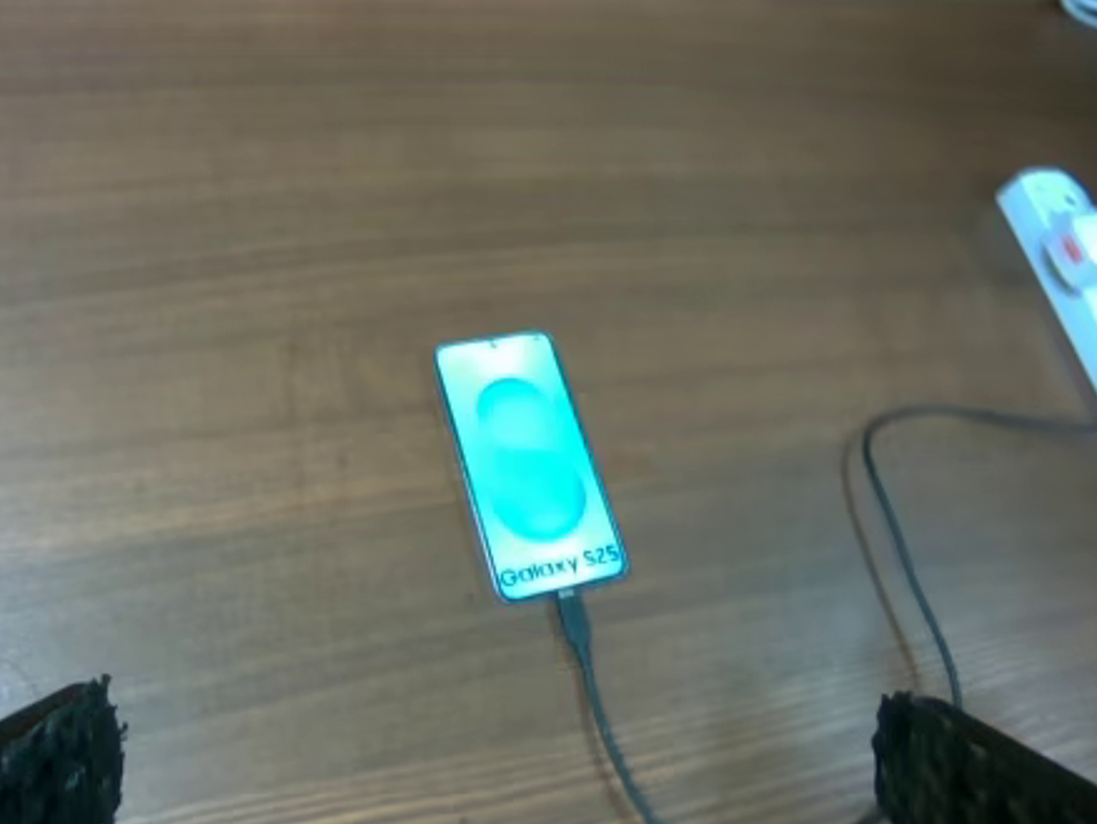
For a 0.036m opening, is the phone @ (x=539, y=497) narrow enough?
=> no
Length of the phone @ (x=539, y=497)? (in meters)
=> That's around 0.145m.
